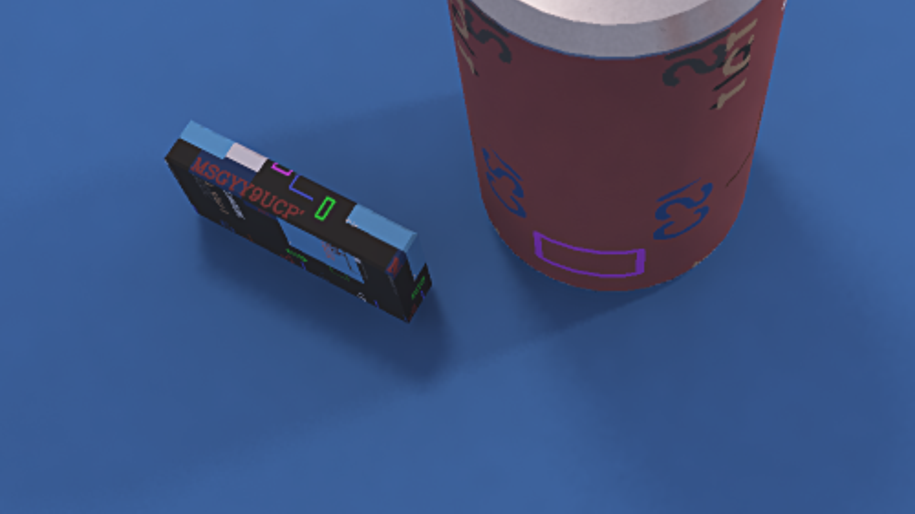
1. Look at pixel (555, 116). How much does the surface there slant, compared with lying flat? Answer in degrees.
90 deg
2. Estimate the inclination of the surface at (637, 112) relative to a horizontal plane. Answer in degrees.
90 deg
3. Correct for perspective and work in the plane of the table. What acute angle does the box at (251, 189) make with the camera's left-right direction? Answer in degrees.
30 deg
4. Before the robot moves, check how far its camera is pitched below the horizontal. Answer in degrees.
67 deg
